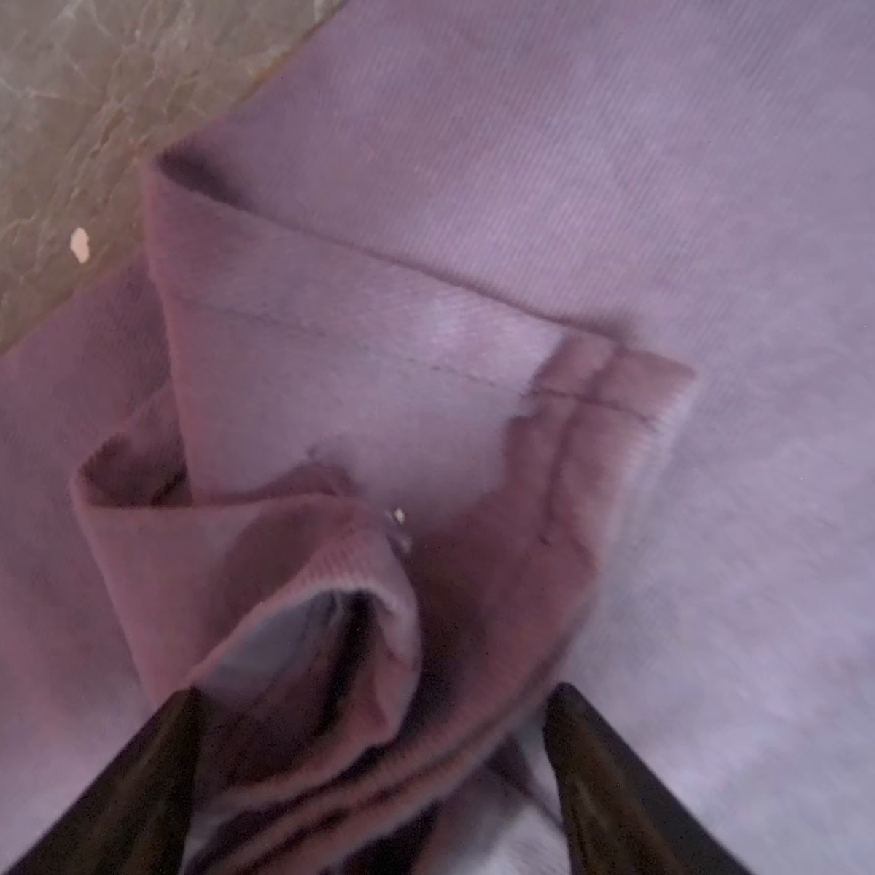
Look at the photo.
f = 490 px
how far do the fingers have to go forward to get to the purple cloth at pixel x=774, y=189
Approx. 3.2 centimetres.
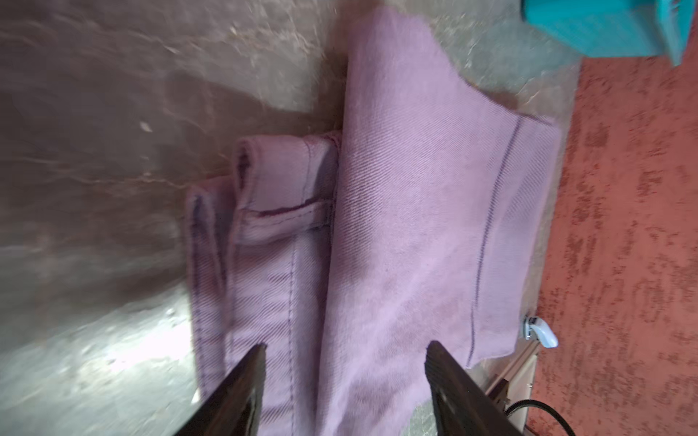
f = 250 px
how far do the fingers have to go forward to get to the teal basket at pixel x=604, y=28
Approx. 25.1 centimetres.
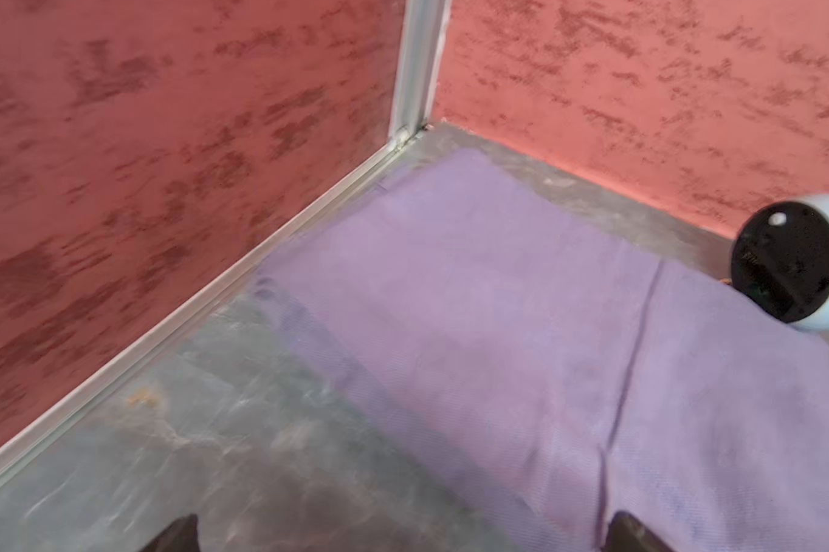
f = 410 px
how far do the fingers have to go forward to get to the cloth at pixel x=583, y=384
Approx. 11.6 centimetres.
